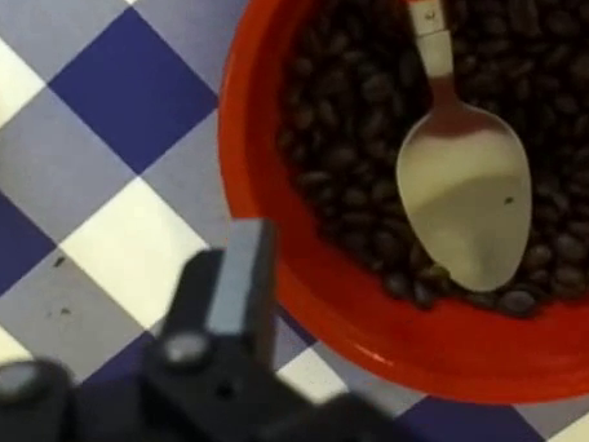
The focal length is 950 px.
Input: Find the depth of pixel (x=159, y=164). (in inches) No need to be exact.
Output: 13
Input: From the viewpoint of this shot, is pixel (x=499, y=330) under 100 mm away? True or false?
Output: False
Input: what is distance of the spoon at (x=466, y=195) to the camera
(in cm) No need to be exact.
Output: 30
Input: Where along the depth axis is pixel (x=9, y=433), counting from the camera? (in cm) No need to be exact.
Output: 10
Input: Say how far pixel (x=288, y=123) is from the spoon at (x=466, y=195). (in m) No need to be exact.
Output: 0.06
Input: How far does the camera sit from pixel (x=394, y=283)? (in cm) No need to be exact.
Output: 31
